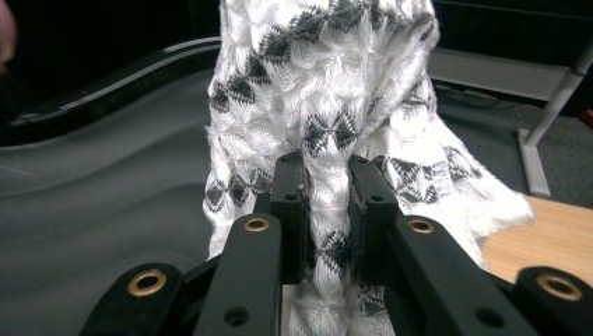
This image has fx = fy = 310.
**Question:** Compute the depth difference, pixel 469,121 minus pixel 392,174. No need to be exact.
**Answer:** about 152 cm

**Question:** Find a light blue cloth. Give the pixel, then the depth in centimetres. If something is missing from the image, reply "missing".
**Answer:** missing

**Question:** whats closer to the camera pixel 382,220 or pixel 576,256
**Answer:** pixel 382,220

